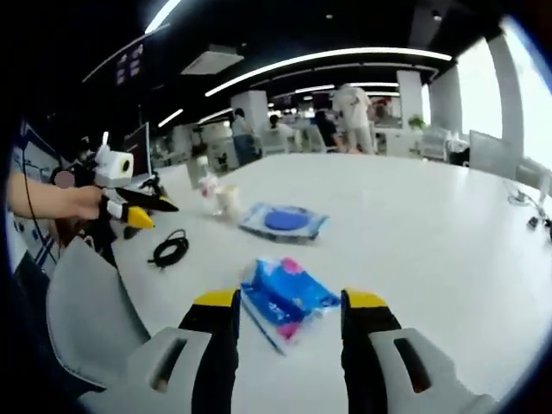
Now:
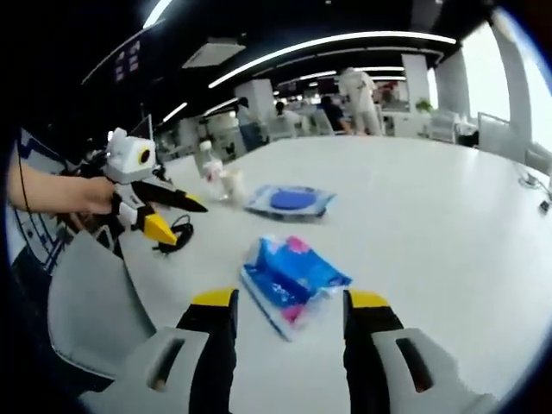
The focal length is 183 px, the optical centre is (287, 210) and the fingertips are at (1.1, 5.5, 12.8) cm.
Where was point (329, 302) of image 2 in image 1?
[321, 320]
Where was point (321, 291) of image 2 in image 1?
[315, 312]
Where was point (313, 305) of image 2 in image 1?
[307, 324]
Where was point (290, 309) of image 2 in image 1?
[285, 326]
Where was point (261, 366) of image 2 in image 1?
[260, 378]
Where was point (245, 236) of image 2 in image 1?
[240, 254]
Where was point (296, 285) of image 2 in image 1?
[291, 305]
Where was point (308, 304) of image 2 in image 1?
[302, 323]
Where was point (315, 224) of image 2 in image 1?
[307, 246]
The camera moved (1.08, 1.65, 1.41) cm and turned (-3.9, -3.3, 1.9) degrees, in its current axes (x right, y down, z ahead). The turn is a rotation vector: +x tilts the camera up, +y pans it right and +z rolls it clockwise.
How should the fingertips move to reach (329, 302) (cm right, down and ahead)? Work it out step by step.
Same point in image 1: (321, 320)
Lens distortion: too large to triangulate
Depth: about 19.5 cm
Right of the camera: about 5.1 cm
Down from the camera: about 10.9 cm
From the fingertips = (right, down, depth) - fingertips = (5.1, 10.9, 19.5) - (1.1, 5.5, 12.8) = (4.0, 5.4, 6.7) cm
Between the fingers? no
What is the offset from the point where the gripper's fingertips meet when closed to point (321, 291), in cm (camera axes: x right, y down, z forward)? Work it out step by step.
Same point in image 1: (315, 312)
Lens distortion: too large to triangulate
Depth: about 16.8 cm
Right of the camera: about 3.4 cm
Down from the camera: about 8.1 cm
From the fingertips = (right, down, depth) - fingertips = (3.4, 8.1, 16.8) - (1.1, 5.5, 12.8) = (2.3, 2.6, 4.0) cm
Between the fingers? no
